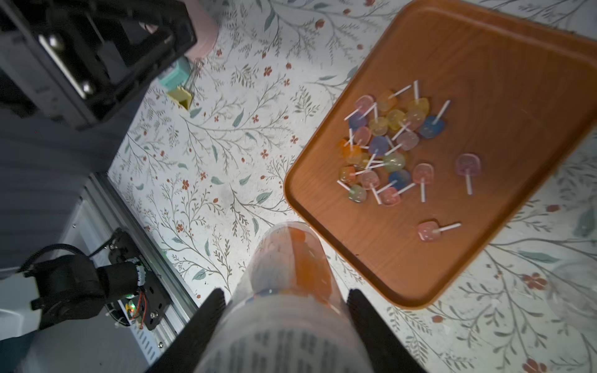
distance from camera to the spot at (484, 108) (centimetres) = 22.8
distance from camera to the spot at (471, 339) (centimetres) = 21.4
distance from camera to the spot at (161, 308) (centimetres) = 38.4
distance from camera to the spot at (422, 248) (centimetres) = 23.7
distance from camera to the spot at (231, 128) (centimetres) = 37.8
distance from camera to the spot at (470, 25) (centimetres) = 24.1
